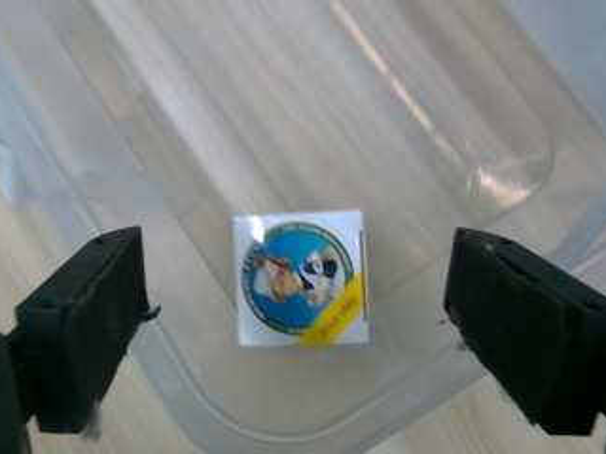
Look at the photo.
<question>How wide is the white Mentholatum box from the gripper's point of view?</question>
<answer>4.3 centimeters.</answer>
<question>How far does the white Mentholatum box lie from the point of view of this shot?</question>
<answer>13.8 centimeters.</answer>
